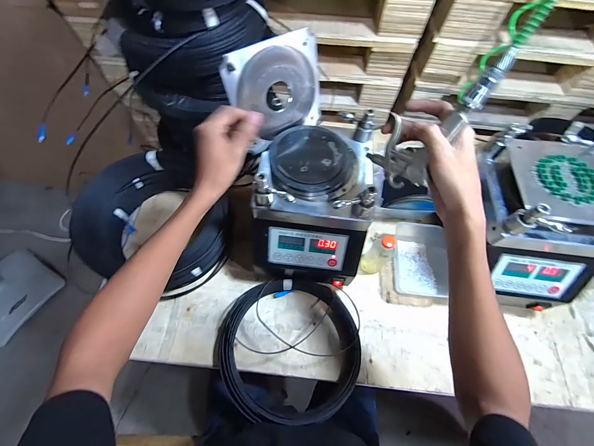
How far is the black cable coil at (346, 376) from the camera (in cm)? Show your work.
Opposite edges: (288, 279), (288, 425)
Physical size ≈ 30.5 cm
Size in pixels = 425 - 279 = 146 px
Focal length ≈ 270 px
Distance from the camera = focal length * physical size / size in pixels = 270 * 30.5 / 146 = 56.4 cm
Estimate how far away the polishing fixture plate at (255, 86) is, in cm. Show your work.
Opposite edges: (224, 54), (260, 153)
Physical size ≈ 18.8 cm
Size in pixels = sqrt((260 - 224)^2 + (153 - 54)^2) = 105 px
Distance from the camera = focal length * physical size / size in pixels = 270 * 18.8 / 105 = 48.3 cm
